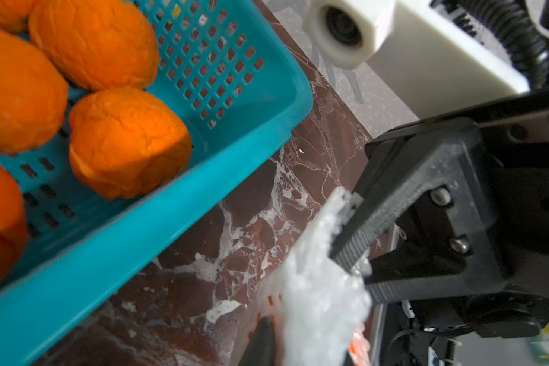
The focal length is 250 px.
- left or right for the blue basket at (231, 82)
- left
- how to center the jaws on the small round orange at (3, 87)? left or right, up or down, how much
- 134 mm left, 74 mm up
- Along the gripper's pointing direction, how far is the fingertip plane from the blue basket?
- 161 mm
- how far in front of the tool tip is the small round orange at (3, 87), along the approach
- 60 mm
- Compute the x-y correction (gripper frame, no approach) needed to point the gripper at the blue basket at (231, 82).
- 53 mm left, 66 mm up
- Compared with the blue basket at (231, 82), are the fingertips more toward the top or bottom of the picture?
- bottom
